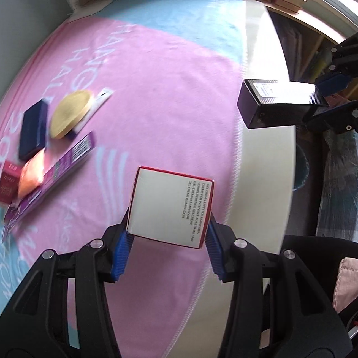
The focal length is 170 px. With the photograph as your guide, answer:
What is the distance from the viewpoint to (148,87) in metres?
0.179

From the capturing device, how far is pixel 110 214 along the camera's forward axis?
15.3 cm

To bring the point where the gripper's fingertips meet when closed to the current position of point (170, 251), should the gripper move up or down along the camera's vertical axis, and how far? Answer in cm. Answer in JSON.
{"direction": "down", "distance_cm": 3.5}

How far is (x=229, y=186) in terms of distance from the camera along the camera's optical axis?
5.93 inches

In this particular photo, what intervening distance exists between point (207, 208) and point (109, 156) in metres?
0.121

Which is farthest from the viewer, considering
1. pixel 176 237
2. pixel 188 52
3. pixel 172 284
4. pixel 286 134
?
pixel 188 52

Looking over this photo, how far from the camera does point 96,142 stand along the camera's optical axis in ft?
0.555

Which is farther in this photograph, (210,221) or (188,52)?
(188,52)

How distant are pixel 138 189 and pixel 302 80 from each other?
78.5cm

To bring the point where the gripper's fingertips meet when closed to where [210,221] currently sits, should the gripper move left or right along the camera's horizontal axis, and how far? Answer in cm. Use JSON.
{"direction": "right", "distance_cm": 2.7}

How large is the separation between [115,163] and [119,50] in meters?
0.195

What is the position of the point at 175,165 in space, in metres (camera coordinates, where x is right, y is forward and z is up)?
(-0.003, 0.158, 0.012)

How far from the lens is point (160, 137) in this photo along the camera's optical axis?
0.164 m

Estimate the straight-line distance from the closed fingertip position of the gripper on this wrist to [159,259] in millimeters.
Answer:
46

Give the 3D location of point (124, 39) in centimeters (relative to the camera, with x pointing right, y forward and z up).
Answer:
(-8.9, 20.7, 23.8)

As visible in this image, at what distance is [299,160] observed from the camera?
2.152 feet

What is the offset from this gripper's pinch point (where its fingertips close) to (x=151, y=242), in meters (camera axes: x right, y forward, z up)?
(-0.016, 0.014, -0.028)

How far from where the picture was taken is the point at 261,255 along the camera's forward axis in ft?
0.245

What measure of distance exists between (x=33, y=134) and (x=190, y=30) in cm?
28.8

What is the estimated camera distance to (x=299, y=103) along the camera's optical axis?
0.276 ft

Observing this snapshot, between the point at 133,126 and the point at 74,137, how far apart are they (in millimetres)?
79

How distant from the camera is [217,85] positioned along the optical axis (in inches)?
6.80

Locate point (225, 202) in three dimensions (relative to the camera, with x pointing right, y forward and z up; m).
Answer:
(0.042, 0.148, -0.021)

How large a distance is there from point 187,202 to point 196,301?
11.4 centimetres

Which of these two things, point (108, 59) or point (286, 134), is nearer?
point (286, 134)

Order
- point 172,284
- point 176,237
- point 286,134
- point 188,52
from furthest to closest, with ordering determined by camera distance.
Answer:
point 188,52 → point 286,134 → point 172,284 → point 176,237

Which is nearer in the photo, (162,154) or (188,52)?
(162,154)
